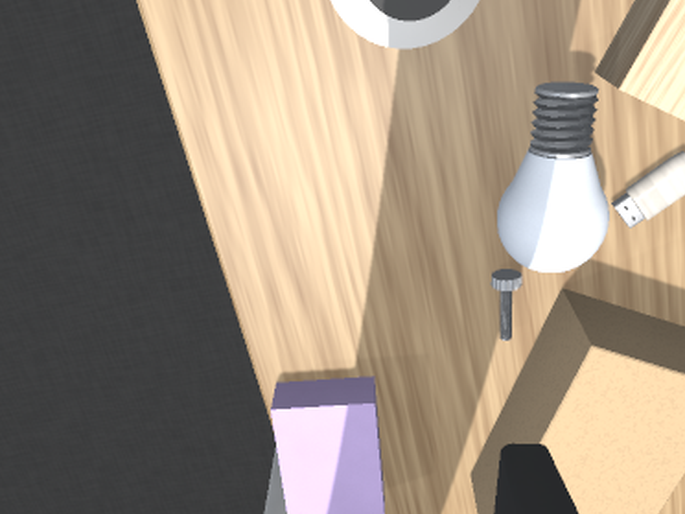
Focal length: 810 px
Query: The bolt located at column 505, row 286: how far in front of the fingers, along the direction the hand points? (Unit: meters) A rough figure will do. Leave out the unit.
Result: 0.28
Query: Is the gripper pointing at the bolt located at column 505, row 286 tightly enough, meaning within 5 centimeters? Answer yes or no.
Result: No.
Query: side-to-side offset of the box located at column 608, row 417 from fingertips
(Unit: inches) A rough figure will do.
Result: right: 5
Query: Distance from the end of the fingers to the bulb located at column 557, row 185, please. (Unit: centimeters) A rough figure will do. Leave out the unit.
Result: 27
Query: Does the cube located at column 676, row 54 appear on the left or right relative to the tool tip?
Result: right
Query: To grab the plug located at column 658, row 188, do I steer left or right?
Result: right
